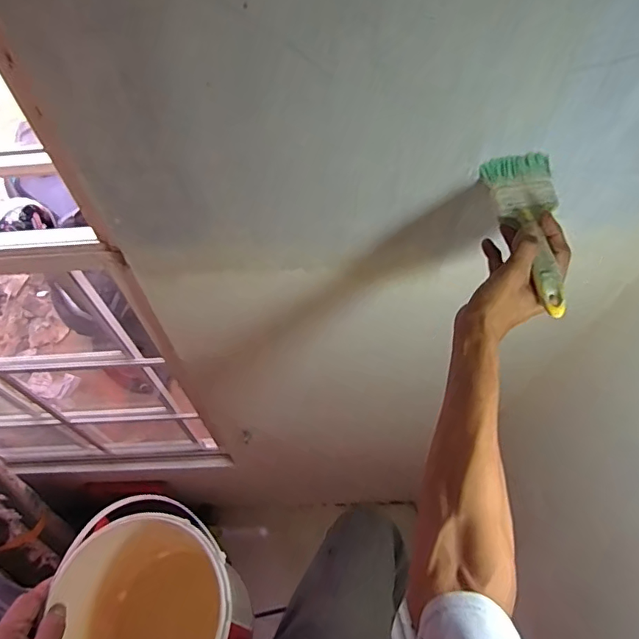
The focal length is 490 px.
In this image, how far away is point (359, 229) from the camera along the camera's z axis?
0.65m

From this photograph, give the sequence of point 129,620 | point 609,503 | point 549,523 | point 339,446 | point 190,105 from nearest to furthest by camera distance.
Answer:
point 190,105 → point 129,620 → point 609,503 → point 549,523 → point 339,446

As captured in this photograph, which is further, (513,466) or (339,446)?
(339,446)

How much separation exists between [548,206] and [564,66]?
13.0cm

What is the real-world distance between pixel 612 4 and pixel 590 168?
0.20 m

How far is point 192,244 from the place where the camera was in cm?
65.2

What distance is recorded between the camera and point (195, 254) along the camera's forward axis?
26.57 inches

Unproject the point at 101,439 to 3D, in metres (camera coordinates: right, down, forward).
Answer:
(-0.748, 0.411, 1.604)

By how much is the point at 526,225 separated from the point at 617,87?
5.84 inches

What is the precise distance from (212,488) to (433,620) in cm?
147.4

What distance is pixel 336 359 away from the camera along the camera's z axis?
1.19 metres

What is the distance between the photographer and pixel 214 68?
1.469ft

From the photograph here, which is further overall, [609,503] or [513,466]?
[513,466]

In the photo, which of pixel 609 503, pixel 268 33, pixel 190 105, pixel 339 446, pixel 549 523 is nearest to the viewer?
pixel 268 33

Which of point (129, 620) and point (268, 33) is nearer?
point (268, 33)

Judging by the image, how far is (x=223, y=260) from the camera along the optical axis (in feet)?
2.27

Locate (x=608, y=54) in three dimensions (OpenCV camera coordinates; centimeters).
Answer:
(25.9, -23.9, 47.7)

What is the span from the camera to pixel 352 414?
4.033 ft

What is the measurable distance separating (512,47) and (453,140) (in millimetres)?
99

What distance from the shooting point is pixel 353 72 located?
1.510ft

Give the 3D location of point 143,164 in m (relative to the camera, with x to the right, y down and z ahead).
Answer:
(-0.195, -0.170, 0.532)

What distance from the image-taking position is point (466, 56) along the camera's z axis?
1.507 ft

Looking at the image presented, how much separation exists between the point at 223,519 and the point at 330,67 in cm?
214.7
